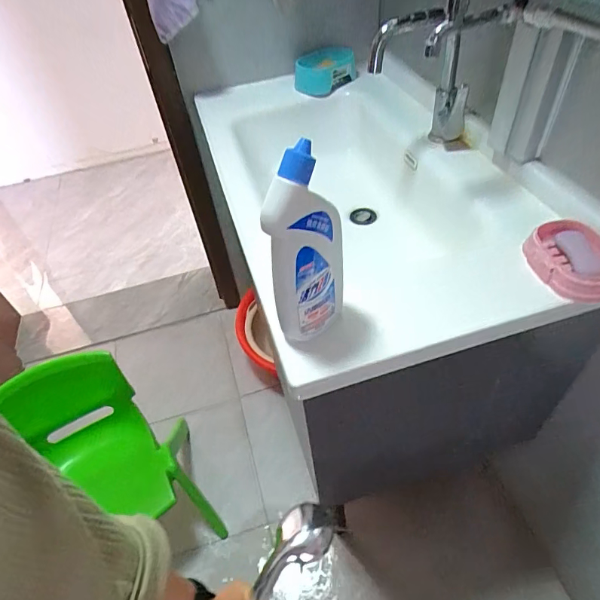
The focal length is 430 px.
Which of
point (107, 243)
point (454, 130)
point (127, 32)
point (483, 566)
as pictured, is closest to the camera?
point (454, 130)

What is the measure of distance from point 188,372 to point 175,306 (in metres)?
0.32

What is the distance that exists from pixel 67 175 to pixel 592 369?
2402 millimetres

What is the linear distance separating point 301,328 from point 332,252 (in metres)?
0.10

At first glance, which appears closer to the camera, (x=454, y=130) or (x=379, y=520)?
(x=454, y=130)

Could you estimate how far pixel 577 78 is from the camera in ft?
2.07

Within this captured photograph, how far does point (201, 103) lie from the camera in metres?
1.13

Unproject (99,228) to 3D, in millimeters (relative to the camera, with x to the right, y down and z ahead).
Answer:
(-939, -334, 2015)

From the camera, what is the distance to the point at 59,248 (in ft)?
6.74

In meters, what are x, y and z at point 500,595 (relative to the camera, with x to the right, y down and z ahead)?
(0.451, 0.663, 0.965)

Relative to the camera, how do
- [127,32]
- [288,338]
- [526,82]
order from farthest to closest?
[127,32] → [526,82] → [288,338]

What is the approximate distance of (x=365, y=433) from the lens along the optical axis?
3.288 ft

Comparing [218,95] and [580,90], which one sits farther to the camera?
[218,95]

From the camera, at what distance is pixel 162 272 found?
5.928 feet

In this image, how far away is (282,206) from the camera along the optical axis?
405 mm

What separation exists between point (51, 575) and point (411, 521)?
90.2 centimetres

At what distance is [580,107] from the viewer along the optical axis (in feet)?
2.08

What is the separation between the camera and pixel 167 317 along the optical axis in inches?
64.76

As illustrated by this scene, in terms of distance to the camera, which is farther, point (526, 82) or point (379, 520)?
point (379, 520)

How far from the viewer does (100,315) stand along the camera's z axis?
1678 millimetres

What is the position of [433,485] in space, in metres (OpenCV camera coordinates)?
(0.312, 0.436, 1.007)

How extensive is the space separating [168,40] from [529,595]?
1535 millimetres

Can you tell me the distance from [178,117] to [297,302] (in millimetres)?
1060
